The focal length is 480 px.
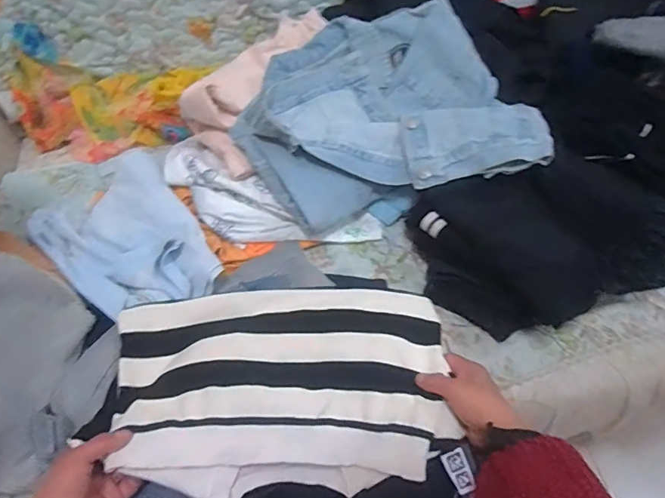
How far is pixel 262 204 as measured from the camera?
0.69 meters

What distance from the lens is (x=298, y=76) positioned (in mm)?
732

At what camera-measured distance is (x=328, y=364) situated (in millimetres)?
542

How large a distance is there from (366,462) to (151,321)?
29.7 cm

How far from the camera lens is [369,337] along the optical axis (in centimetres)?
55.3

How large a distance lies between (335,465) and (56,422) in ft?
0.99

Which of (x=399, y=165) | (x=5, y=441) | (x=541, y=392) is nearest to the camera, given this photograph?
(x=5, y=441)

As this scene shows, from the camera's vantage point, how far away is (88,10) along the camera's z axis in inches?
31.88

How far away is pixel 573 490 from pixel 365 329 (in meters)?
0.26

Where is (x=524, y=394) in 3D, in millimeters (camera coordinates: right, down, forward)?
(235, 178, 591)

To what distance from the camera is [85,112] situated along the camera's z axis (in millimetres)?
829

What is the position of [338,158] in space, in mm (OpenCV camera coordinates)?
(9, -127, 676)

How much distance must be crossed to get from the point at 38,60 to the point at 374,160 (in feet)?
1.96

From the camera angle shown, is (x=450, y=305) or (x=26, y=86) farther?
(x=26, y=86)

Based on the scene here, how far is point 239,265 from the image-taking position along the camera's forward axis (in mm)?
680

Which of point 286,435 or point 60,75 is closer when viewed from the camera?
point 286,435

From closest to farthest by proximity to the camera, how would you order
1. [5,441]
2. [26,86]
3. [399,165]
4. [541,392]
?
1. [5,441]
2. [541,392]
3. [399,165]
4. [26,86]

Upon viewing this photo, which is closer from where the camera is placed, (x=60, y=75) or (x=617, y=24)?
(x=617, y=24)

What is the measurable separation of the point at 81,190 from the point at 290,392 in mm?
493

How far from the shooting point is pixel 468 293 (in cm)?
61.3

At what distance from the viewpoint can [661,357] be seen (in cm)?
61.1

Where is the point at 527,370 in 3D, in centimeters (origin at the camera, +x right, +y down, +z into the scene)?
(24.1, 15.0, 59.8)

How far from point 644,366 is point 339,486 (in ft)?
1.34
